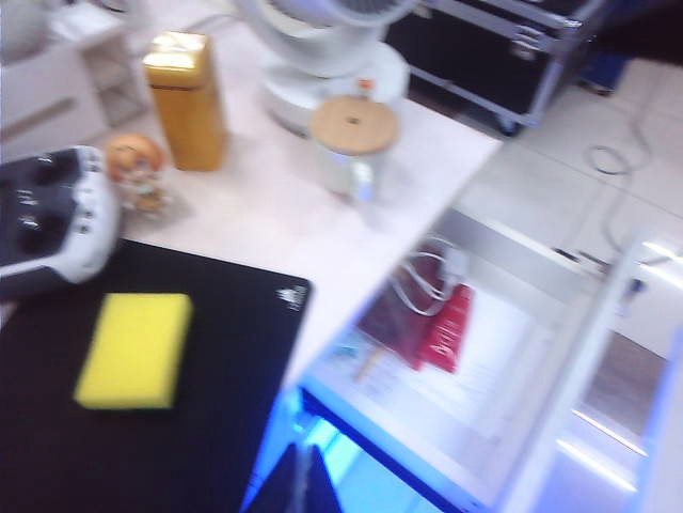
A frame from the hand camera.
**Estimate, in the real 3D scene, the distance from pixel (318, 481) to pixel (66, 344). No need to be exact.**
Roughly 17in.

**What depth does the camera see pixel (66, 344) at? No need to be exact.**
Roughly 17in.

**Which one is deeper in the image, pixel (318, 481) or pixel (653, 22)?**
Pixel (653, 22).

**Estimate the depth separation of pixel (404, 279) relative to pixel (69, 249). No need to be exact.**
Roughly 9in.

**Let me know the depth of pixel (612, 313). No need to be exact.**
Roughly 21in.

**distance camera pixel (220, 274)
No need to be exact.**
Roughly 20in.

